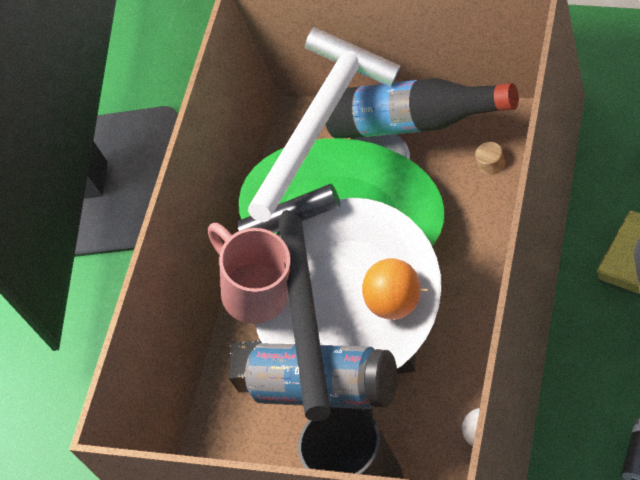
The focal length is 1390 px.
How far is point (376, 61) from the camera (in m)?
1.59
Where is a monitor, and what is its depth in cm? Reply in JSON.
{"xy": [66, 155], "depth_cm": 166.7}
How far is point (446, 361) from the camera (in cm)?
153.0
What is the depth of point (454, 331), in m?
1.55
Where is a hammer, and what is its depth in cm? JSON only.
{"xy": [301, 291], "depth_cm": 140.2}
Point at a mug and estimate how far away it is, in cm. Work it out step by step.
Position in the image: (252, 269)
Endpoints: (245, 229), (264, 321)
Size in the image = √((264 − 245)² + (321 − 229)²) = 94 px
Real size ≈ 10.3 cm
Distance from the camera = focal length × real size / size in the image = 1390 × 10.3 / 94 = 152.3 cm
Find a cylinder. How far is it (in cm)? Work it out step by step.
Position in the image: (490, 158)
Endpoints: (486, 143), (494, 174)
Size in the image = √((494 − 486)² + (174 − 143)²) = 32 px
Real size ≈ 3.8 cm
Distance from the camera = focal length × real size / size in the image = 1390 × 3.8 / 32 = 165.1 cm
